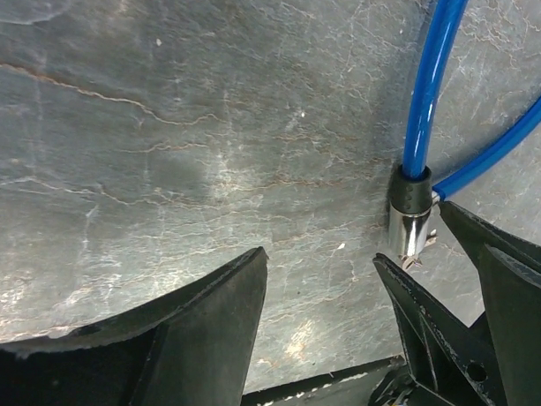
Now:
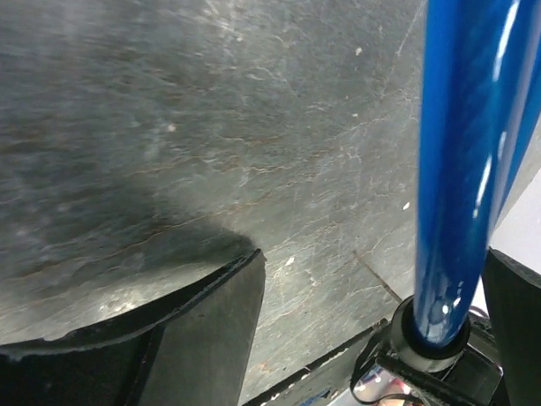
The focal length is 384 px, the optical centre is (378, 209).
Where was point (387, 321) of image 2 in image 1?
[403, 360]
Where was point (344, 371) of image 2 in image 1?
[359, 401]
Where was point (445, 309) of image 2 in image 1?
moved
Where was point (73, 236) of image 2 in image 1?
[236, 168]
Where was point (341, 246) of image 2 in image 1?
[378, 250]
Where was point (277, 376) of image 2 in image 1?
[306, 369]
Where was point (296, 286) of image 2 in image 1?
[340, 274]
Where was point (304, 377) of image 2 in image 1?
[325, 385]
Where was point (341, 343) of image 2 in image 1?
[361, 363]
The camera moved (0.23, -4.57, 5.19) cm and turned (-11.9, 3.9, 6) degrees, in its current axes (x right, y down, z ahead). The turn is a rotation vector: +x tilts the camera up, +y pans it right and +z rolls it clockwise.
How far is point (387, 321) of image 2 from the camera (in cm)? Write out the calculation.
Match in image 1: (403, 360)
Lens distortion: small
Without the rotation = (403, 360) rotated by (11.9, -3.9, -6) degrees = (387, 272)
Disparity in y = 272 − 321 = -49 px
Pixels from centre = 272 − 209 = 63 px
Depth = (focal length × move down − pixels from centre × move ahead) / disparity = (384 × (-4.57) − 63 × 5.19) / (-49) = (-1754.88 − 326.97) / (-49) = -2081.85 / (-49) = 42.5 cm
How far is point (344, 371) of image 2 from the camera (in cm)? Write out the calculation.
Match in image 1: (359, 401)
Lens distortion: small
Without the rotation = (359, 401) rotated by (11.9, -3.9, -6) degrees = (350, 312)
Disparity in y = 312 − 371 = -59 px
Pixels from centre = 312 − 209 = 103 px
Depth = (focal length × move down − pixels from centre × move ahead) / disparity = (384 × (-4.57) − 103 × 5.19) / (-59) = (-1754.88 − 534.57) / (-59) = -2289.45 / (-59) = 38.8 cm
